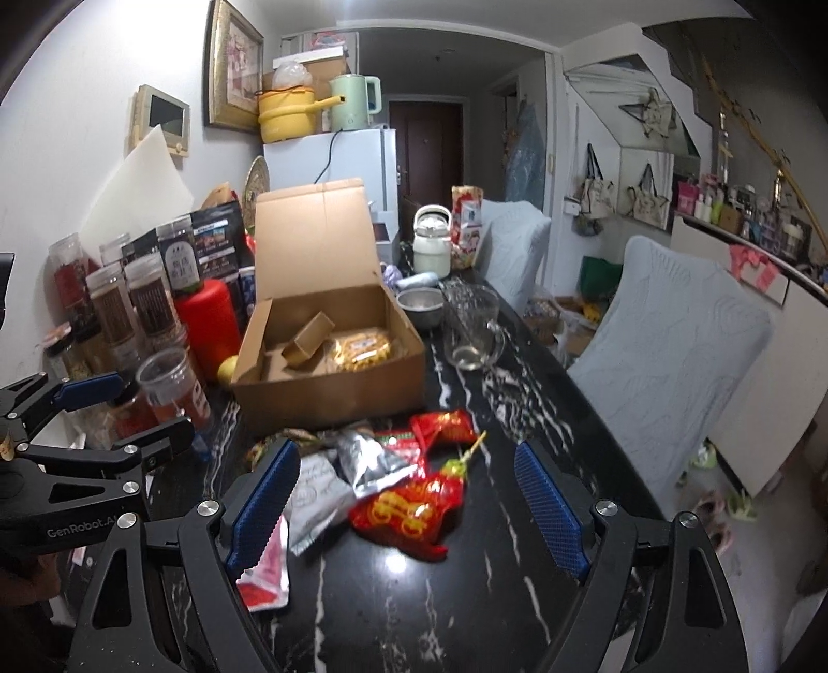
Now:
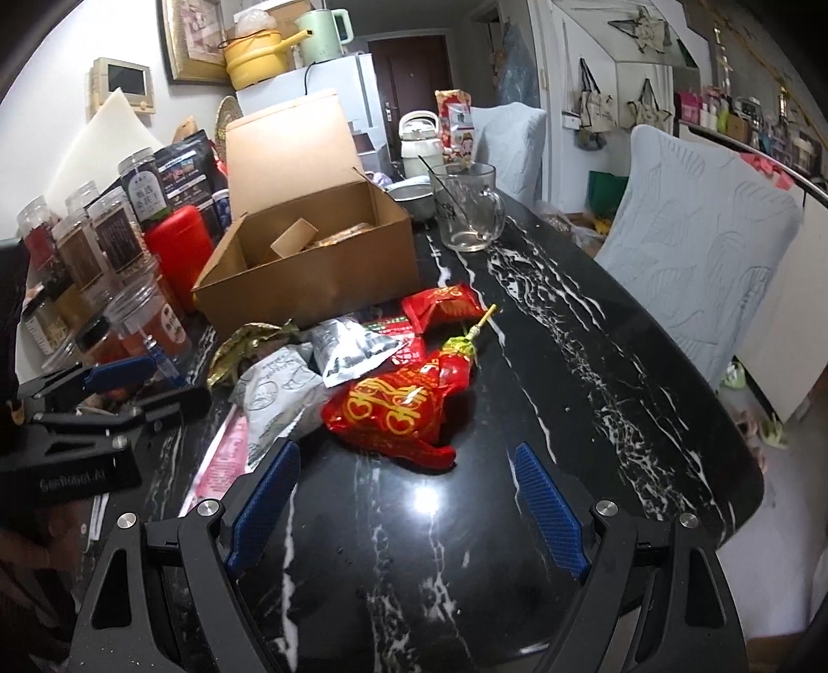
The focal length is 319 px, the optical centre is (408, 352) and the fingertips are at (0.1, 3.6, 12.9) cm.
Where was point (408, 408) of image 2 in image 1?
[419, 519]
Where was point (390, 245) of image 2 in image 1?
[406, 373]
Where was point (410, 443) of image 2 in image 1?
[416, 542]
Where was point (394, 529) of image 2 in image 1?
[401, 599]
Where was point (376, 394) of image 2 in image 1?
[395, 506]
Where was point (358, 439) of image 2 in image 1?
[376, 535]
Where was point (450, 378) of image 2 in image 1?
[448, 497]
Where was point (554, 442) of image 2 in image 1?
[520, 545]
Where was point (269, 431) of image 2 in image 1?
[309, 524]
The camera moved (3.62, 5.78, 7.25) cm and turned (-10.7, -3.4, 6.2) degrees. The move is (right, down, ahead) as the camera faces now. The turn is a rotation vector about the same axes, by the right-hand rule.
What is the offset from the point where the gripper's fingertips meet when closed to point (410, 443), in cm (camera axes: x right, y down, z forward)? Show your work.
Match in image 1: (416, 542)
Lens distortion: too large to triangulate
Estimated depth: about 19.0 cm
Right of the camera: about 0.2 cm
Down from the camera: about 5.6 cm
Offset = (right, down, depth) - fingertips = (0.2, 5.6, 19.0) - (0.1, 3.6, 12.9) = (0.1, 2.0, 6.1) cm
Is that point where the fingertips would close? no
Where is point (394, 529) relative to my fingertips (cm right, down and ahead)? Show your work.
Match in image 1: (401, 599)
Lens distortion: too large to triangulate
Estimated depth: about 17.3 cm
Right of the camera: about -0.8 cm
Down from the camera: about 10.7 cm
Offset = (right, down, depth) - fingertips = (-0.8, 10.7, 17.3) - (0.1, 3.6, 12.9) = (-0.9, 7.1, 4.4) cm
Is that point where the fingertips would close? no
